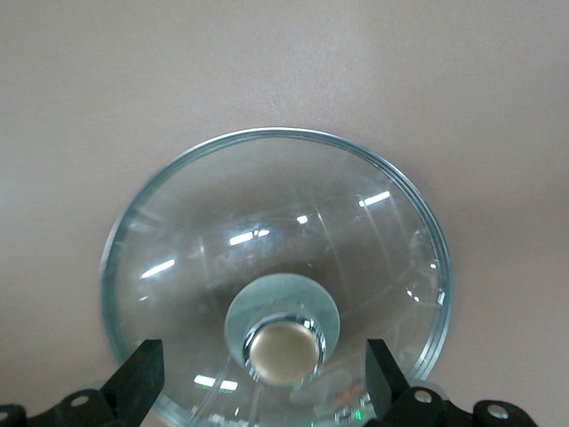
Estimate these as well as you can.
**Question:** Can you tell how far the knob at [284, 352] is from the camera?
**Answer:** approx. 178 mm

**Question:** For this image, determine the depth of pixel [226, 59].
**Answer:** approx. 211 mm

**Question:** Along the viewing direction, how far away is pixel [477, 248]?
**Answer:** approx. 240 mm

**Question:** Report the point-to-point distance between pixel [304, 317] and the knob at [284, 352].
**Answer:** approx. 21 mm

**Question:** Give me the range from the camera to pixel [323, 205].
**Answer:** approx. 225 mm

**Question:** How far away from the viewer does pixel [262, 310] sit?
**Answer:** approx. 190 mm

